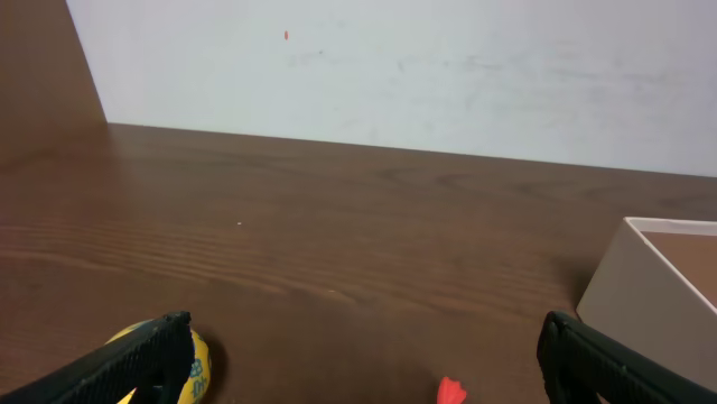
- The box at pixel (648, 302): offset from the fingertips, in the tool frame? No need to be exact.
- Shift 7 inches right, 4 inches down and 5 inches forward.
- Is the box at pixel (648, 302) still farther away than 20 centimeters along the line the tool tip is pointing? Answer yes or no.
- no
